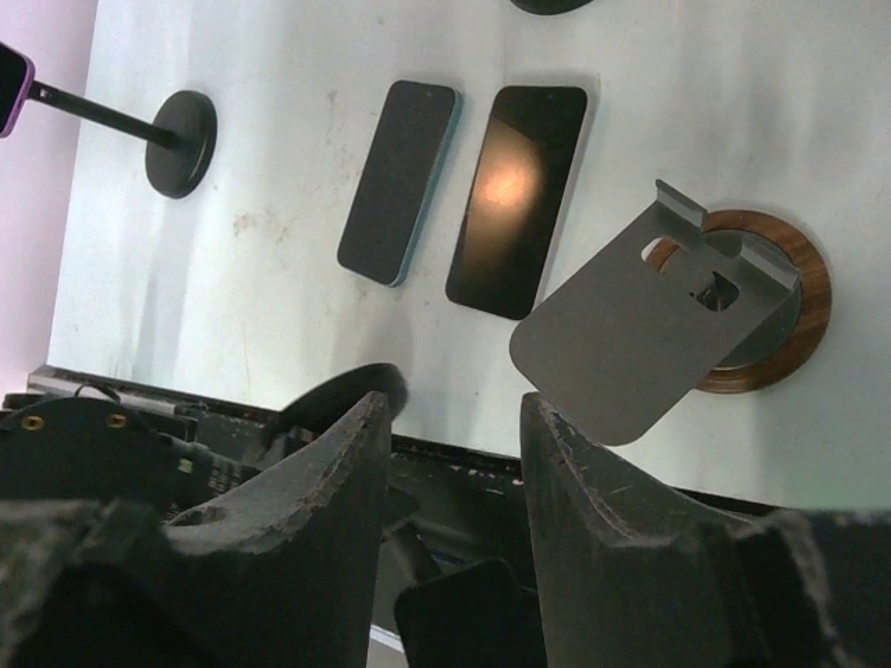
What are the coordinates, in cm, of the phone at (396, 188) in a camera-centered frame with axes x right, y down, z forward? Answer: -4.4, -10.7, 43.7
